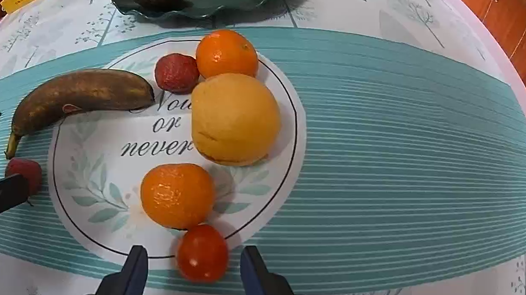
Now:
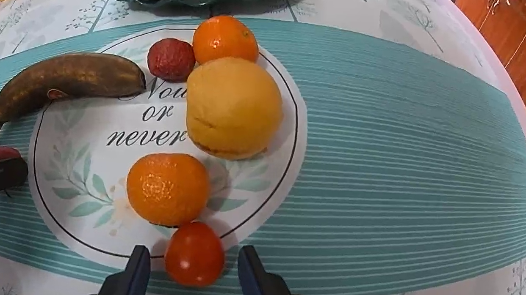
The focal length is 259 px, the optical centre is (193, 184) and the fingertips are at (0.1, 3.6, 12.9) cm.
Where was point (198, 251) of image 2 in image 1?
[205, 251]
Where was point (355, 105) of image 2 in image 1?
[354, 109]
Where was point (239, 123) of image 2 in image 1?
[239, 136]
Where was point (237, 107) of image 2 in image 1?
[237, 122]
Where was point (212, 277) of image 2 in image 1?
[218, 273]
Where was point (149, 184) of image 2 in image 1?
[159, 193]
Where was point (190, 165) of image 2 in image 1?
[196, 175]
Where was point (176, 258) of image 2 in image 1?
[186, 258]
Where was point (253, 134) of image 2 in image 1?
[252, 146]
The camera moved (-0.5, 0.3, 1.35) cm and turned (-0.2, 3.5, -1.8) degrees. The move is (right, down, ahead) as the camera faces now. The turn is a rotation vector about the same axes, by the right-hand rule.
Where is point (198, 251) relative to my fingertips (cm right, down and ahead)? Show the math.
Same point in image 1: (205, 251)
Lens distortion: small
Without the rotation = (205, 251) rotated by (0.2, -3.5, 1.8) degrees = (187, 250)
Disparity in x = 187 - 198 = -11 px
Pixels from centre = 187 - 193 = -6 px
Depth = (focal length * move right - pixels from centre * move ahead) / disparity = (259 * (-0.5) - (-6) * 1.35) / (-11) = (-129.5 - (-8.1)) / (-11) = -121.4 / (-11) = 11.0 cm
Right of the camera = (x - centre x) * depth / focal length = (198 - 193) * 11.0 / 259 = 0.2 cm
Down from the camera = (y - centre y) * depth / focal length = (251 - 184) * 11.0 / 259 = 2.8 cm
From the fingertips = (right, down, depth) - fingertips = (0.2, 2.8, 11.0) - (0.1, 3.6, 12.9) = (0.1, -0.8, -1.9) cm
Would closing now pinch that exact spot? maybe
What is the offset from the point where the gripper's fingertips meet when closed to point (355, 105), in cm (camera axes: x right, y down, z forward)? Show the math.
Same point in image 1: (354, 109)
Lens distortion: large, but it has little effect on this depth
Without the rotation = (354, 109) rotated by (0.2, -3.5, 1.8) degrees = (335, 115)
Disparity in x = 335 - 355 = -20 px
Pixels from centre = 335 - 193 = 142 px
Depth = (focal length * move right - pixels from centre * move ahead) / disparity = (259 * (-0.5) - 142 * 1.35) / (-20) = (-129.5 - 191.7) / (-20) = -321.2 / (-20) = 16.1 cm
Right of the camera: about 12.1 cm
Down from the camera: about -5.9 cm
From the fingertips = (right, down, depth) - fingertips = (12.1, -5.9, 16.1) - (0.1, 3.6, 12.9) = (12.0, -9.5, 3.2) cm
Would closing now pinch that exact spot? no
